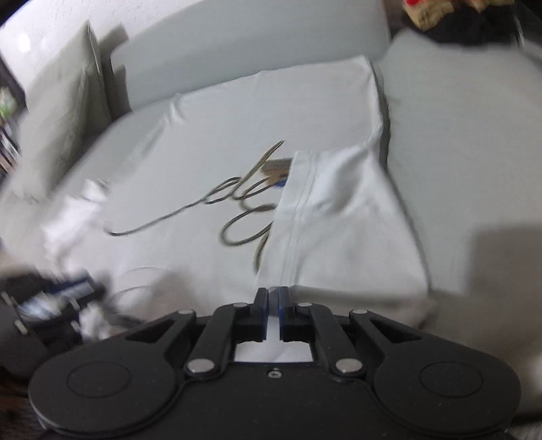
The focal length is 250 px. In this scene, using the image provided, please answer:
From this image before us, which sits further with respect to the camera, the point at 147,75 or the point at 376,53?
the point at 147,75

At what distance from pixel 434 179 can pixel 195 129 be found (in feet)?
1.198

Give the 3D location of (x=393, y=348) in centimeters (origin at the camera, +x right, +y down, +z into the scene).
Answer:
(3.3, 3.2, 6.0)

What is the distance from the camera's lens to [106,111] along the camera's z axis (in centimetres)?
65.8

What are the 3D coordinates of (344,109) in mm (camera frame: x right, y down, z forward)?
(92, -172, 308)

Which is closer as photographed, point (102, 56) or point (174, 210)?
point (174, 210)

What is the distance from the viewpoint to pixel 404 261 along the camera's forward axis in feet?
0.478

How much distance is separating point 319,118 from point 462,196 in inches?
8.39

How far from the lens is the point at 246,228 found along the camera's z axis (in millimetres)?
225

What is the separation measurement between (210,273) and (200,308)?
3.2cm

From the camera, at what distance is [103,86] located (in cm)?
59.7

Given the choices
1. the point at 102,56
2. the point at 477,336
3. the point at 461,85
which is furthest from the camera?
the point at 102,56

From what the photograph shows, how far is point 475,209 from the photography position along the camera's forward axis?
0.471ft

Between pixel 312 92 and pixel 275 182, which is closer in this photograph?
pixel 275 182

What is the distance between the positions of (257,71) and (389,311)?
0.562 metres

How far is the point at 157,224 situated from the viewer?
264mm

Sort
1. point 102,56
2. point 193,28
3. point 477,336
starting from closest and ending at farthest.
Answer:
point 477,336 < point 193,28 < point 102,56

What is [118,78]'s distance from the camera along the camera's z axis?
616 mm

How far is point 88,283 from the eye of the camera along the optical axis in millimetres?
209

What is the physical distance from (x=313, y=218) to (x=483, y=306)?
137 mm

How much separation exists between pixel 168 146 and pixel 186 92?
0.317 metres

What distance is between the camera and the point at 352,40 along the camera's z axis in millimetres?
383

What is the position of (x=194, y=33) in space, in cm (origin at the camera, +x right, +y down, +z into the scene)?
(-21.3, -51.8, 46.8)
